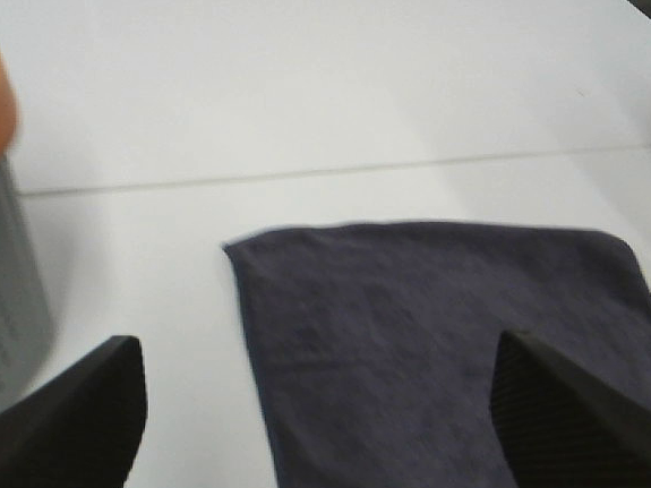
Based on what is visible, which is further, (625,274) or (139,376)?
(625,274)

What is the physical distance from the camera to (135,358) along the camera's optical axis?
0.372ft

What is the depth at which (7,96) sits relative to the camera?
0.757ft

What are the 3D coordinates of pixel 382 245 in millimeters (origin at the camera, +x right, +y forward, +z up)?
(48, 474, -1)

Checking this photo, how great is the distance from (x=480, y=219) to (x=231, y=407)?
0.28 m

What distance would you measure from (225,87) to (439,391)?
0.37m

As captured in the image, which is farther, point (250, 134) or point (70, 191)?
point (250, 134)

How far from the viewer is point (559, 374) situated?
0.324 feet

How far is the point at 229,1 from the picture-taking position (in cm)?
68.9

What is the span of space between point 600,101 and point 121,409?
0.73 m

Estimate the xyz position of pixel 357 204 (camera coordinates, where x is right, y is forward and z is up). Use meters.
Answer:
(0.029, 0.501, 0.036)

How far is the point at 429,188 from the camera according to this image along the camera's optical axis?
1.744 ft

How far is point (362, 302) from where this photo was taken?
0.43m

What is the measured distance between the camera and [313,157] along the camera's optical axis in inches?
20.86

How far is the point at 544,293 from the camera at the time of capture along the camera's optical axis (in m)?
0.47

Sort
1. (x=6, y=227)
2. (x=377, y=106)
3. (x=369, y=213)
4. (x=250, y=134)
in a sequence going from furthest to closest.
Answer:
(x=377, y=106), (x=250, y=134), (x=369, y=213), (x=6, y=227)

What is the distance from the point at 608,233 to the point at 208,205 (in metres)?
0.35

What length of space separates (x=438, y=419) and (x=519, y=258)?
0.568ft

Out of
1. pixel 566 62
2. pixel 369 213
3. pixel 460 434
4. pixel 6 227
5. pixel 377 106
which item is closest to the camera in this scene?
pixel 6 227

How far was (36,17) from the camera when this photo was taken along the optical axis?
595mm

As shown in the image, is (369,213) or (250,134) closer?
(369,213)

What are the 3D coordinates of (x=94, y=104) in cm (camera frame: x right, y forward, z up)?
(-21.8, 52.3, 13.1)

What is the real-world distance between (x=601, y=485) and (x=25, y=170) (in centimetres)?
48.1
